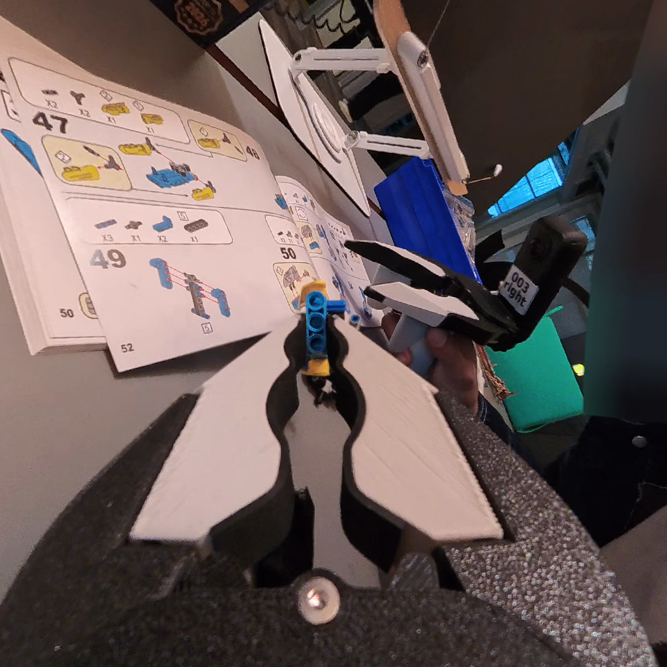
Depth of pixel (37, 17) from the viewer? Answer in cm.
~16.4cm
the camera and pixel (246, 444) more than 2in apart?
yes
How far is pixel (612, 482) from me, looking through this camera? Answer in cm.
~33.6cm
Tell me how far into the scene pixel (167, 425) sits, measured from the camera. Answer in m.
~0.083m
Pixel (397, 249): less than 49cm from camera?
yes
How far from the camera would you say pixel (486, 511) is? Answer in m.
~0.066m
